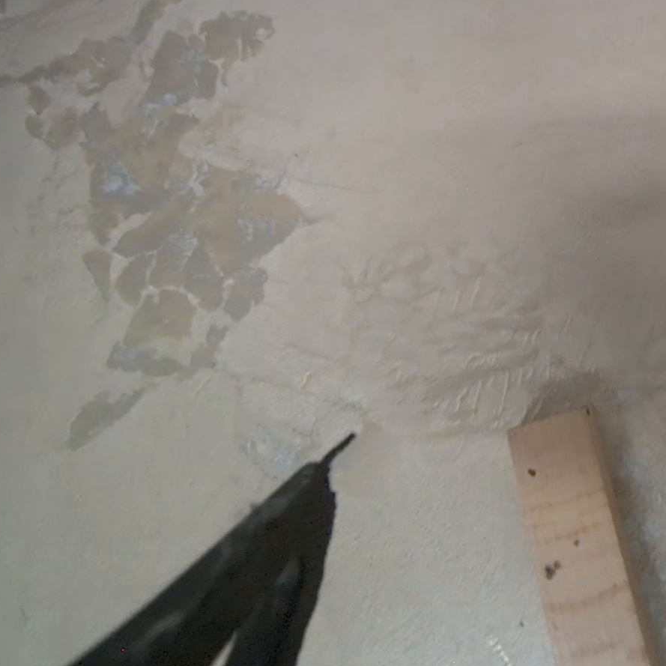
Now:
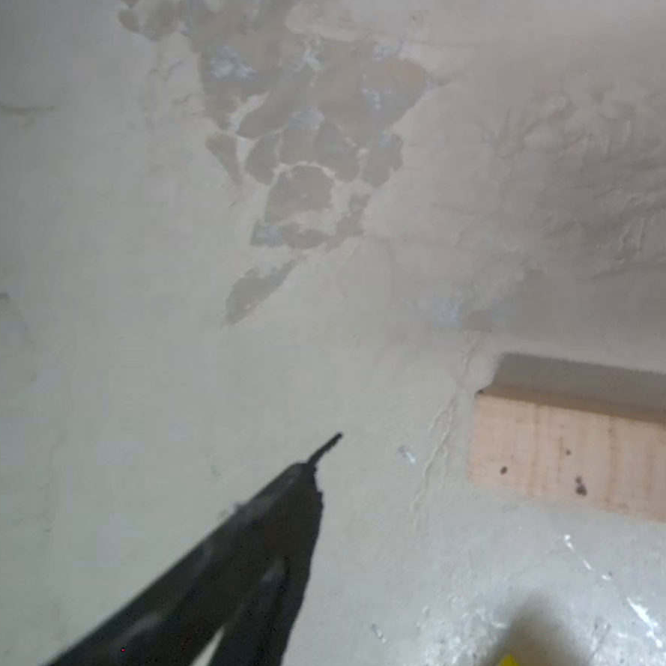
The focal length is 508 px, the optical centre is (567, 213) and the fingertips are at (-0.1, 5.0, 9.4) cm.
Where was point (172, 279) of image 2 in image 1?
[22, 396]
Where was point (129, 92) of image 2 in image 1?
[19, 197]
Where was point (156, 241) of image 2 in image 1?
[15, 353]
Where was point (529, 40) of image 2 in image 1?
[397, 189]
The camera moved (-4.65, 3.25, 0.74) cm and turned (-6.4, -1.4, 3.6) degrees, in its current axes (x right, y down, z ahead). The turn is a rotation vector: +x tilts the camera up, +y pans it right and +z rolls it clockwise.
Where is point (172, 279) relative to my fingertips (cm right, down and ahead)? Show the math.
Same point in image 1: (22, 396)
Lens distortion: small
Corrected for the turn = (22, 396) rotated by (6.4, 1.4, -3.6) degrees = (77, 362)
Shift in x = 77 - 172 = -95 px
Pixels from centre = 77 - 567 = -490 px
Depth = (focal length * move right - pixels from centre * move ahead) / shift = (508 * (-4.65) - (-490) * 0.74) / (-95) = (-2362.2 - (-362.6)) / (-95) = -1999.6 / (-95) = 21.0 cm
Right of the camera ~ -16.4 cm
Down from the camera ~ 2.6 cm
Offset = (right, down, depth) - fingertips = (-16.4, 2.6, 21.0) - (-0.1, 5.0, 9.4) = (-16.3, -2.4, 11.6) cm
Between the fingers? no
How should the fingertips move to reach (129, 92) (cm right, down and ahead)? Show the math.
Same point in image 1: (19, 197)
Lens distortion: small
Corrected for the turn = (19, 197) rotated by (6.4, 1.4, -3.6) degrees = (40, 175)
Shift in x = 40 - 129 = -89 px
Pixels from centre = 40 - 567 = -527 px
Depth = (focal length * move right - pixels from centre * move ahead) / shift = (508 * (-4.65) - (-527) * 0.74) / (-89) = (-2362.2 - (-389.98)) / (-89) = -1972.22 / (-89) = 22.2 cm
Right of the camera ~ -19.2 cm
Down from the camera ~ -4.9 cm
Offset = (right, down, depth) - fingertips = (-19.2, -4.9, 22.2) - (-0.1, 5.0, 9.4) = (-19.1, -9.9, 12.8) cm
Between the fingers? no
